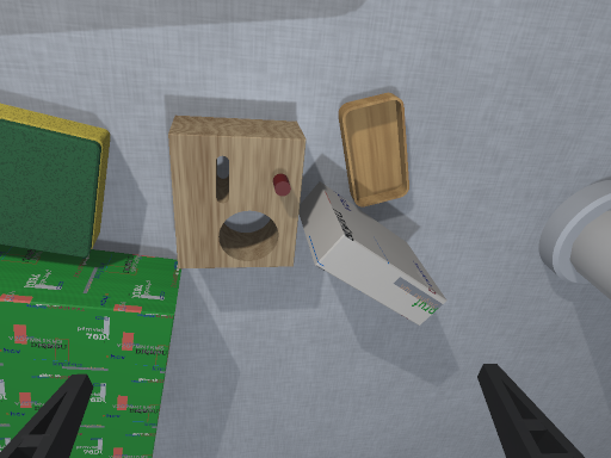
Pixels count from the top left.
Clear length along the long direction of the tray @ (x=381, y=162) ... 6.6 cm
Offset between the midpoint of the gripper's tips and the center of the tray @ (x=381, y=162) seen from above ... 8.0 cm
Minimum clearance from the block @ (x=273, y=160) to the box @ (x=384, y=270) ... 0.5 cm
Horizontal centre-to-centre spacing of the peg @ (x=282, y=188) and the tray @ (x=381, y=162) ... 6.6 cm
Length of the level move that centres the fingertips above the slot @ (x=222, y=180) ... 2.0 cm
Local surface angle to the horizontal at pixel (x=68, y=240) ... 0°
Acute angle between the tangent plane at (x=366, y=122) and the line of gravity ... 90°
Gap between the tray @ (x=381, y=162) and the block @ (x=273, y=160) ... 2.6 cm
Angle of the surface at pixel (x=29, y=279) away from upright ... 0°
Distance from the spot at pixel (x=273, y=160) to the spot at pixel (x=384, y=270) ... 8.9 cm
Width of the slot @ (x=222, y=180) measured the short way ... 0.7 cm
